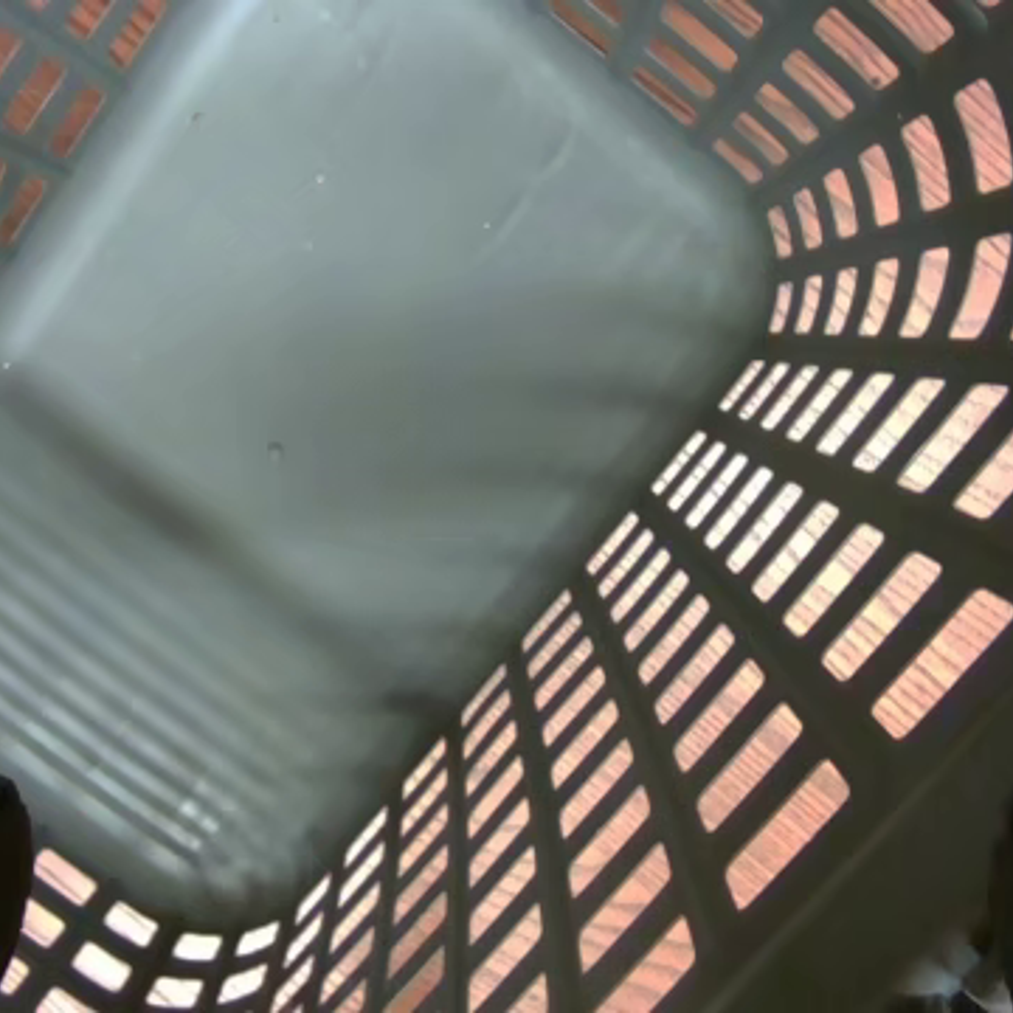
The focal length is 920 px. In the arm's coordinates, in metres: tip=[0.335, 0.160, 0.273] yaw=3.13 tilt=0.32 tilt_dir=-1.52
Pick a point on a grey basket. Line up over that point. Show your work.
Grey basket: at (1008, 516)
Where the gripper would land: (507, 503)
Offset right in the picture ≈ 0.082 m
Offset up in the picture ≈ 0.025 m
Picture right, in the arm's axes = (cos(yaw), sin(yaw)) = (cos(3.13), sin(3.13)) = (-1.000, 0.012)
Picture up, in the arm's axes = (-sin(yaw), cos(yaw)) = (-0.012, -1.000)
Move = offset right · picture right + offset up · picture up = 0.082 · (-1.000, 0.012) + 0.025 · (-0.012, -1.000) = (-0.082, -0.024) m
Target = tip + move = (0.335, 0.160) + (-0.082, -0.024) = (0.253, 0.136) m
Length of the move = √((-0.082)² + (-0.024)²) = 0.085 m
Lined up to begin with (within 0.02 m)? 0.085 ≥ 0.02, so no
